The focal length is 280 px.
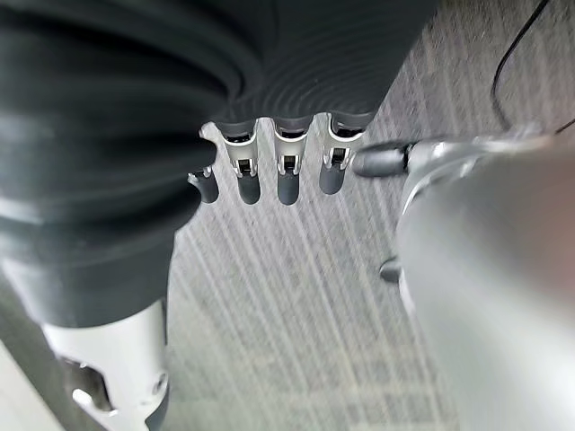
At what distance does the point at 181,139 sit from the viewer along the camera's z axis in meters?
0.06

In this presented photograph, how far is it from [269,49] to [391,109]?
55.5 cm

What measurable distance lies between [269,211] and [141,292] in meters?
0.63

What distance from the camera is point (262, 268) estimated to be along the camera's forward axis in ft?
2.49

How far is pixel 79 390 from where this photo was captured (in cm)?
7.6

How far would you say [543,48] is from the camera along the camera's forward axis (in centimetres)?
43.8

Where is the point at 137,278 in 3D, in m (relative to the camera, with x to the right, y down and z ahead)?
(-0.030, 0.011, 0.064)

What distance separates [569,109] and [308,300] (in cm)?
62.2

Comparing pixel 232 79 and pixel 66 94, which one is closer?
pixel 66 94

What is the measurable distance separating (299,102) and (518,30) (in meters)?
0.59

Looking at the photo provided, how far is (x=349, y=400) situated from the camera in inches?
32.51

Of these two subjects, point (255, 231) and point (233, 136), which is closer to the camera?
point (233, 136)

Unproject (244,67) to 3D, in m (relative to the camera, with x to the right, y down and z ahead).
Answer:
(-0.007, -0.037, 0.065)

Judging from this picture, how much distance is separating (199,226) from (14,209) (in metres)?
0.74

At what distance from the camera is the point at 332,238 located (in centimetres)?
66.5

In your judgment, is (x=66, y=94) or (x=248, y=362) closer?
(x=66, y=94)

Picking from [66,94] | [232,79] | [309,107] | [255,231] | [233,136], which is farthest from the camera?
[255,231]

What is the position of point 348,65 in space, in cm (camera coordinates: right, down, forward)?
(2.0, -4.4, 7.5)

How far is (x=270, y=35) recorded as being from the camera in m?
0.06

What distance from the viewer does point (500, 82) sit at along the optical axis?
0.47 metres

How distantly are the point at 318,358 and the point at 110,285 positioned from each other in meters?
0.84

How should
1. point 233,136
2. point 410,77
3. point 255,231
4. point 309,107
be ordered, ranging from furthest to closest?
point 255,231, point 410,77, point 233,136, point 309,107

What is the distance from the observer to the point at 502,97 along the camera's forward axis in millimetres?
479
